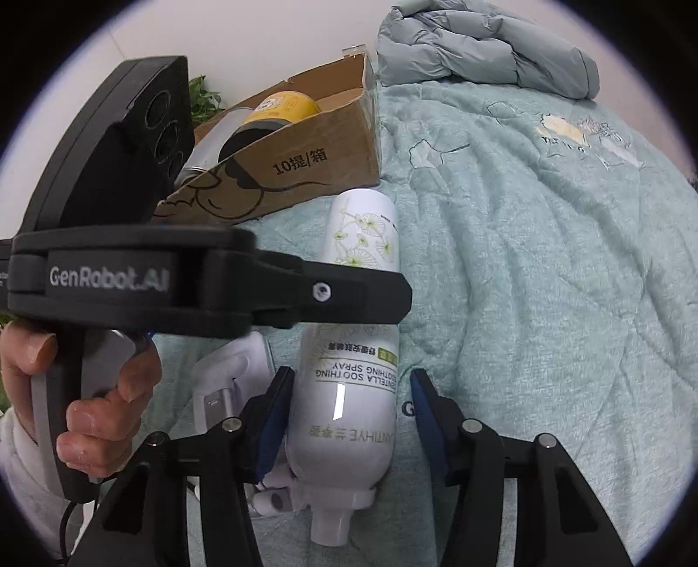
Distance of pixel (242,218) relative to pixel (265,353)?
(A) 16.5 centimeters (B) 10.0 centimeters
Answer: A
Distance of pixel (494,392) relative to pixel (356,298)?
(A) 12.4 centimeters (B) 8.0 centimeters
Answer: B
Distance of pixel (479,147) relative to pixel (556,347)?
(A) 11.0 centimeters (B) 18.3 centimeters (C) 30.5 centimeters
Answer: B
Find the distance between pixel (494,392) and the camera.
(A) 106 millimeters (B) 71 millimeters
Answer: A
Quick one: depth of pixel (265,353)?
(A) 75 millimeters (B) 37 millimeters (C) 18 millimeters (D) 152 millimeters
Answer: D
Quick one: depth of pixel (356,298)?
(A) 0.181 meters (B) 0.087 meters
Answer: B
